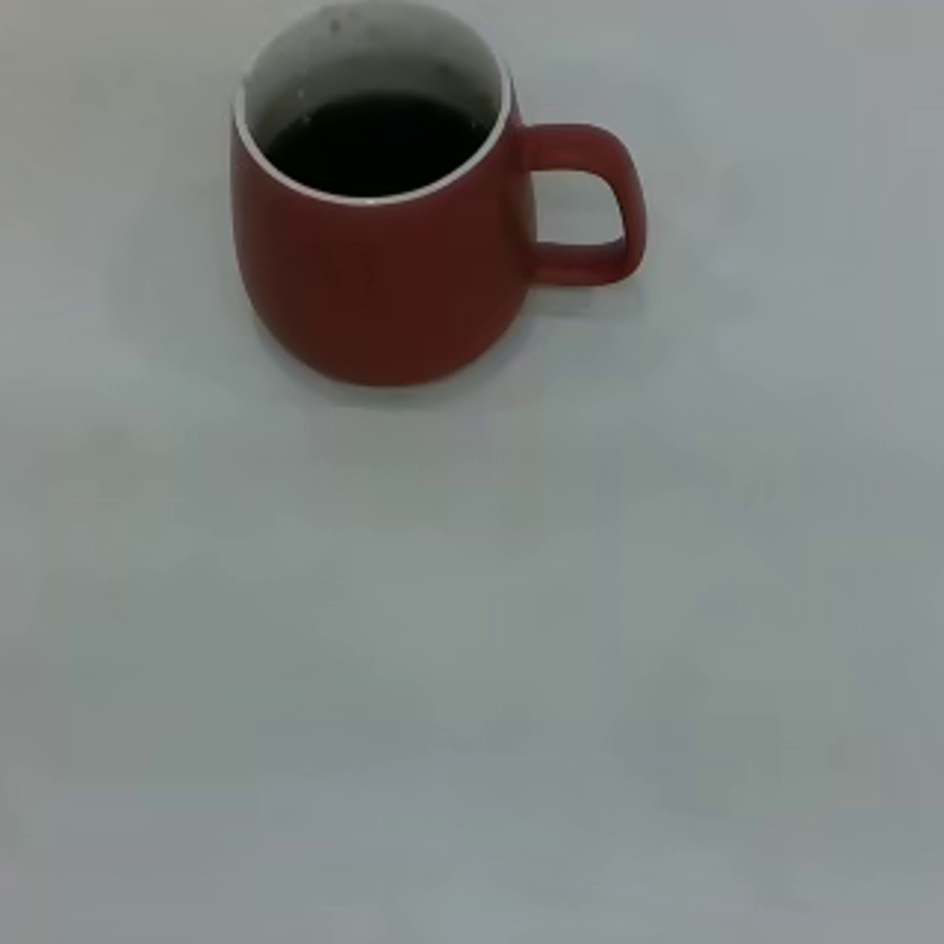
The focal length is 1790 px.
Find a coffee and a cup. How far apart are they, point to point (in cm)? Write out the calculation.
Coffee: at (361, 146), depth ~ 55.9 cm
Cup: at (384, 290), depth ~ 53.2 cm
Offset across the image ~ 5.0 cm
Depth offset = 55.9 - 53.2 = 2.7 cm
Total distance = sqrt(offset across the image**2 + depth offset**2) = sqrt(5.0**2 + 2.7**2) = 5.7 cm
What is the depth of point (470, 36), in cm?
53.0
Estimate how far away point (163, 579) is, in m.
0.549
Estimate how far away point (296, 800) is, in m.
0.512
